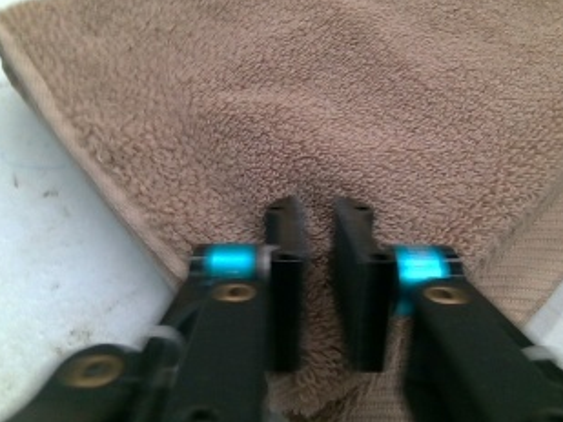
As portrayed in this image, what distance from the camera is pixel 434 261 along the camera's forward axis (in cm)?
7.8

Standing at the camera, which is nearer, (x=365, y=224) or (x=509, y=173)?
(x=365, y=224)

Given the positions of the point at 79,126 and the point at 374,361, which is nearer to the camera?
the point at 374,361

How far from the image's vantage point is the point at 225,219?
0.106 metres

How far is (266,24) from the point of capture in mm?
164

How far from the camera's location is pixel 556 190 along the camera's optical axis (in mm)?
120

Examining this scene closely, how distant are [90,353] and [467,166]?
0.362 feet

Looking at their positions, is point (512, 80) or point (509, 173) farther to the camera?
point (512, 80)

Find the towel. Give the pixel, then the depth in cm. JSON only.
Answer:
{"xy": [347, 104], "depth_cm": 14.0}

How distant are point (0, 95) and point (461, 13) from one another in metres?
0.200

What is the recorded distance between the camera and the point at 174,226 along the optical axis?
0.334ft

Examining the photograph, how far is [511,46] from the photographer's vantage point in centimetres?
16.5

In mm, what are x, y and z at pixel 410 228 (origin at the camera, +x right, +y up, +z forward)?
(34, -5, 104)

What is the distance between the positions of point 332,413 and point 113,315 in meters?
0.068

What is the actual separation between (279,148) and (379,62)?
67 mm

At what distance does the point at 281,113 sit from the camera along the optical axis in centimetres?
12.7

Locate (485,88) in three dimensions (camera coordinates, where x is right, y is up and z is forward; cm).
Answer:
(7.6, 4.6, 14.7)

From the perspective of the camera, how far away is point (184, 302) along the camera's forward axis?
69 millimetres
